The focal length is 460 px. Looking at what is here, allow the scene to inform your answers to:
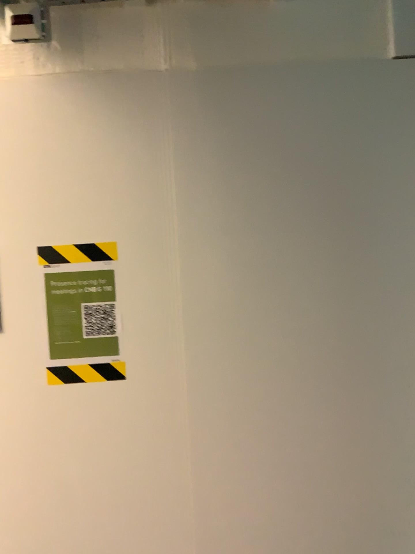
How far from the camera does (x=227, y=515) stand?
48.8 inches

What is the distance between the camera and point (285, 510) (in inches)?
48.7

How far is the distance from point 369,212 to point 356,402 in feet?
1.66

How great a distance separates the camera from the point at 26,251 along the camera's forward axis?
1.22 metres

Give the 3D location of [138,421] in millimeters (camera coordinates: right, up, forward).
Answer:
(-183, -406, 1237)

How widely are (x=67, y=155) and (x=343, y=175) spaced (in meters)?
0.73

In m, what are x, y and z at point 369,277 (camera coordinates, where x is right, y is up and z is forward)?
(0.43, -0.02, 1.21)

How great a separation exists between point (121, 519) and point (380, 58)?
1.41m

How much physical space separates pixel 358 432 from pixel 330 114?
2.77 ft

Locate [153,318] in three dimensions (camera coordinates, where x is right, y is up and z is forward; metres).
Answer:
(-0.14, -0.13, 1.23)

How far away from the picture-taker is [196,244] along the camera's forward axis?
1222 mm

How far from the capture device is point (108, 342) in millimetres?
1229

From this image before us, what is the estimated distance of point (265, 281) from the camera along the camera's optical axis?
1.22m

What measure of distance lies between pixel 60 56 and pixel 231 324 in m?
0.85

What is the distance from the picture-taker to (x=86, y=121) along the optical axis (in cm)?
121

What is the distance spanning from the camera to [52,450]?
4.07 ft

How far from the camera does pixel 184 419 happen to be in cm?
124

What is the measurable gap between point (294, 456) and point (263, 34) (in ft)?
3.68
